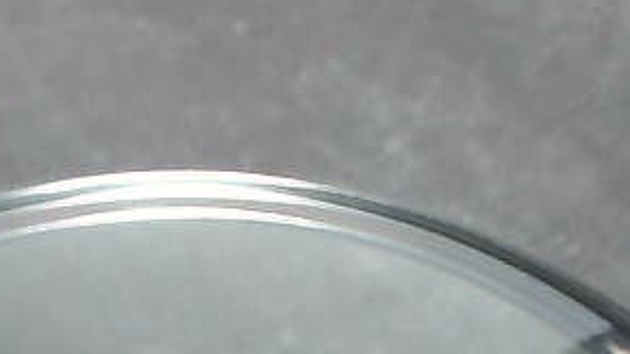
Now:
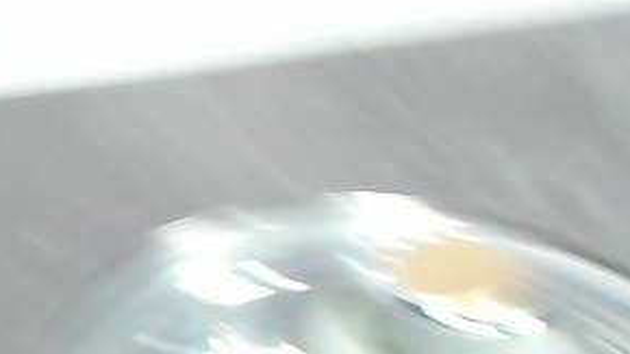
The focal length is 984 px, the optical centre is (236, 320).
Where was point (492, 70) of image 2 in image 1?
out of view
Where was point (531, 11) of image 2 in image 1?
out of view
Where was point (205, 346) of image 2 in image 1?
out of view
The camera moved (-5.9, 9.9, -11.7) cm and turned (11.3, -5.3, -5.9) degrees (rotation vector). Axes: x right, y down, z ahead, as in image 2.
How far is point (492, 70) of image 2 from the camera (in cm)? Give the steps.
In image 1: out of view, so can't triangulate
Depth by eye ~ 79.8 cm
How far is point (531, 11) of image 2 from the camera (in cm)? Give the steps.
In image 1: out of view, so can't triangulate
Depth by eye ~ 89.2 cm
